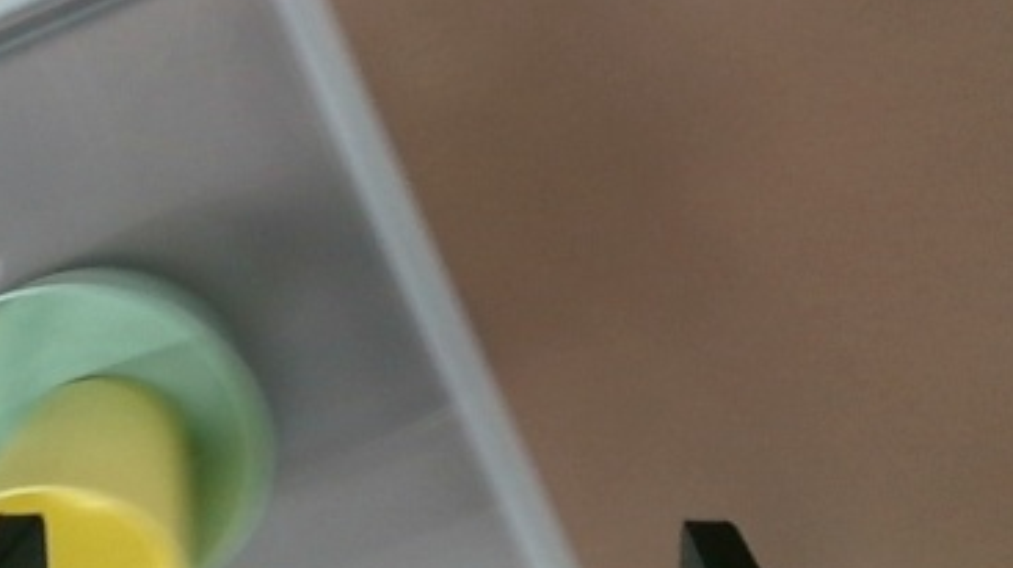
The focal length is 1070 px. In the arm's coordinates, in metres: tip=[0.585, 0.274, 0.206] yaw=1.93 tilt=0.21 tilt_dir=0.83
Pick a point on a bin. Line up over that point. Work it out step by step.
Bin: pixel (401, 205)
Going straight down, the gripper lands at: (346, 147)
Error right in the image ≈ 0.018 m
Error up in the image ≈ -0.021 m
Image right, in the arm's axes = (cos(yaw), sin(yaw)) = (cos(1.93), sin(1.93)) = (-0.352, 0.936)
Image up, in the arm's axes = (-sin(yaw), cos(yaw)) = (-0.936, -0.352)
Move = error right × image right + error up × image up = 0.018 × (-0.352, 0.936) + (-0.021) × (-0.936, -0.352) = (0.013, 0.024) m
Target = tip + move = (0.585, 0.274) + (0.013, 0.024) = (0.598, 0.298) m
Distance to move = √(0.013² + 0.024²) = 0.027 m
Lined up before moving (within 0.02 m)? 0.027 ≥ 0.02, so no
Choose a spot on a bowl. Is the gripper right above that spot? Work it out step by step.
Bowl: pixel (17, 370)
Going straight down, the gripper lands at: (346, 147)
Error right in the image ≈ -0.112 m
Error up in the image ≈ -0.064 m
Image right, in the arm's axes = (cos(yaw), sin(yaw)) = (cos(1.93), sin(1.93)) = (-0.352, 0.936)
Image up, in the arm's axes = (-sin(yaw), cos(yaw)) = (-0.936, -0.352)
Move = error right × image right + error up × image up = -0.112 × (-0.352, 0.936) + (-0.064) × (-0.936, -0.352) = (0.099, -0.082) m
Target = tip + move = (0.585, 0.274) + (0.099, -0.082) = (0.684, 0.192) m
Distance to move = √(0.099² + (-0.082)²) = 0.129 m
Lined up (within 0.02 m)? 0.129 ≥ 0.02, so no
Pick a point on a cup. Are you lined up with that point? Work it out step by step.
Cup: pixel (70, 550)
Going straight down, the gripper lands at: (346, 147)
Error right in the image ≈ -0.073 m
Error up in the image ≈ -0.064 m
Image right, in the arm's axes = (cos(yaw), sin(yaw)) = (cos(1.93), sin(1.93)) = (-0.352, 0.936)
Image up, in the arm's axes = (-sin(yaw), cos(yaw)) = (-0.936, -0.352)
Move = error right × image right + error up × image up = -0.073 × (-0.352, 0.936) + (-0.064) × (-0.936, -0.352) = (0.086, -0.046) m
Target = tip + move = (0.585, 0.274) + (0.086, -0.046) = (0.671, 0.228) m
Distance to move = √(0.086² + (-0.046)²) = 0.098 m
Lined up (within 0.02 m)? 0.098 ≥ 0.02, so no
